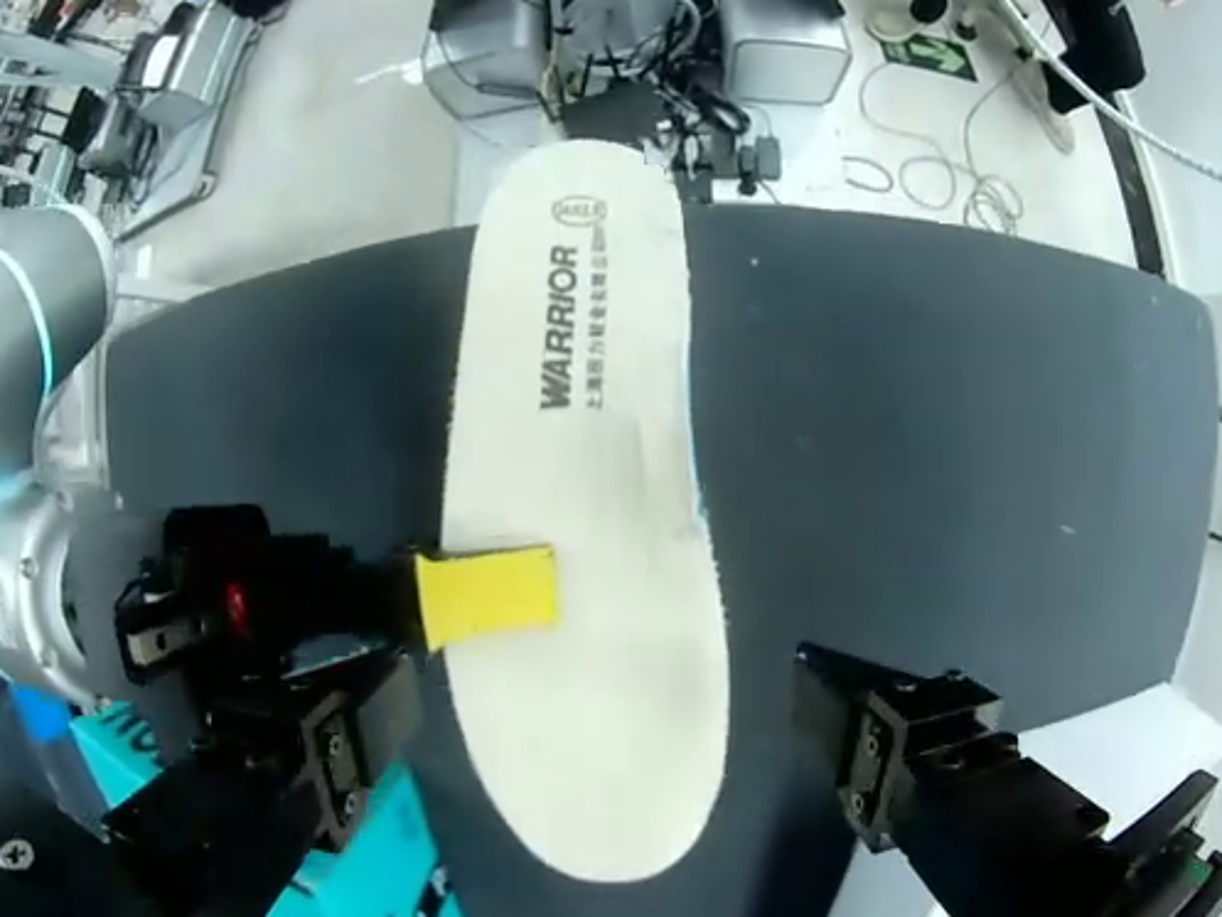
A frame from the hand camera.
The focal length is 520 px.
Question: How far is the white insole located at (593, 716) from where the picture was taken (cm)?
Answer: About 14 cm.

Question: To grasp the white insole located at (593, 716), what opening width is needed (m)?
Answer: About 0.07 m.

